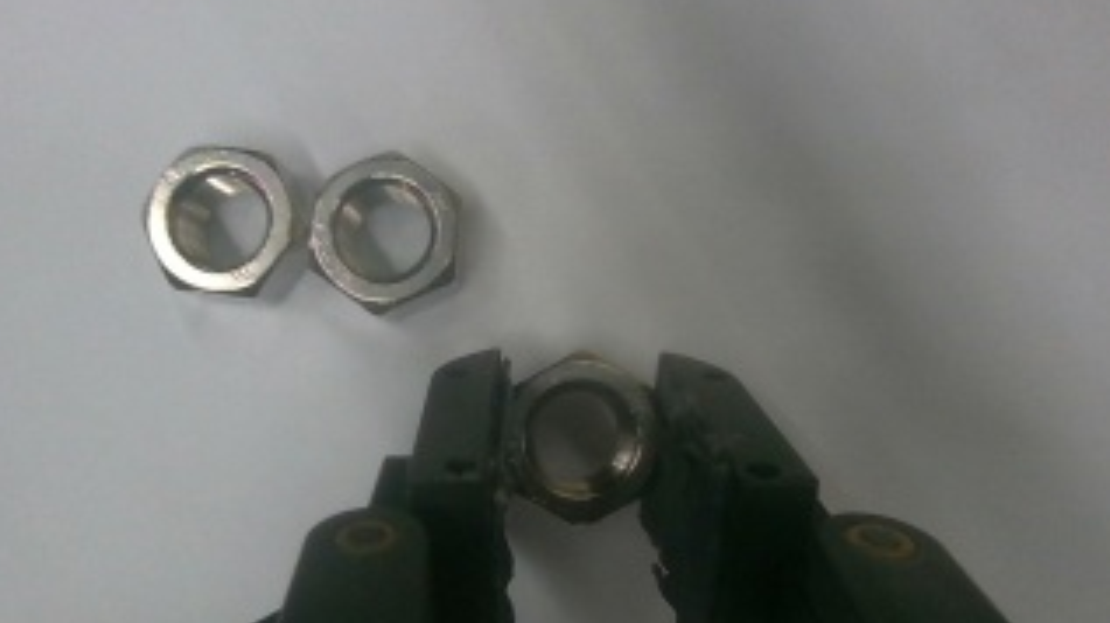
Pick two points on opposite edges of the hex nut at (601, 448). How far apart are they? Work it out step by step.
Actual size: about 1.9 cm
Edge pixels: (513, 404), (651, 473)
Size in the image = sqrt((651 - 513)^2 + (473 - 404)^2) = 154 px
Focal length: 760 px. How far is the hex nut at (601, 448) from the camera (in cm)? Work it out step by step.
Distance from the camera = focal length * actual size / size in the image = 760 * 1.9 / 154 = 9.4 cm
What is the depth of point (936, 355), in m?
0.118
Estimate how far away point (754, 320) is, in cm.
11.9
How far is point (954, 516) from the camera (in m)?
0.118
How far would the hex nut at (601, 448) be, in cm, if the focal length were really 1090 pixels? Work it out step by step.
Distance from the camera = focal length * actual size / size in the image = 1090 * 1.9 / 154 = 13.4 cm
